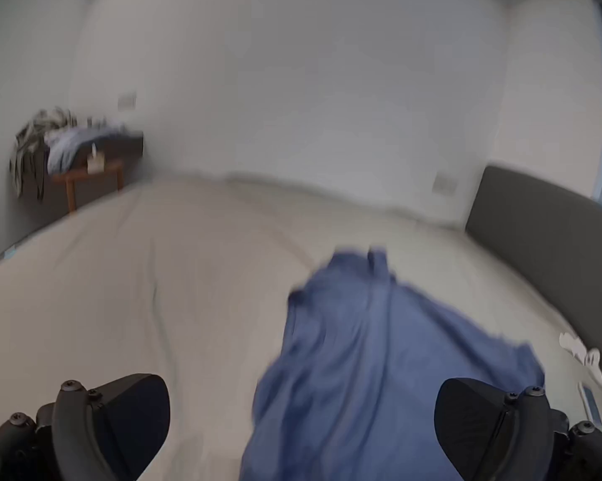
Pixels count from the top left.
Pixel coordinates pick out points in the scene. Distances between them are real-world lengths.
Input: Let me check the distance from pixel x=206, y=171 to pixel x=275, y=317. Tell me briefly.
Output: Around 128 centimetres, point to point.
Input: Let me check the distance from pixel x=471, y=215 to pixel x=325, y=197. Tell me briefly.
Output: Around 101 centimetres, point to point.
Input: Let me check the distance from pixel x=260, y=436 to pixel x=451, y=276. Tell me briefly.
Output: Around 77 centimetres, point to point.
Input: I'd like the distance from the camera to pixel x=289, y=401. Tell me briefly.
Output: Estimated at 27 centimetres.
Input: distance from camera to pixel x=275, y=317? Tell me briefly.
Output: The camera is 42 centimetres from pixel x=275, y=317.
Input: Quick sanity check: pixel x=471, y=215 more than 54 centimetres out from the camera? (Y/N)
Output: Y
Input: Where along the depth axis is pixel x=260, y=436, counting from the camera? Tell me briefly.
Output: 21 centimetres, roughly.
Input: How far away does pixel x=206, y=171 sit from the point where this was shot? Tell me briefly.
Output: Roughly 141 centimetres from the viewpoint.
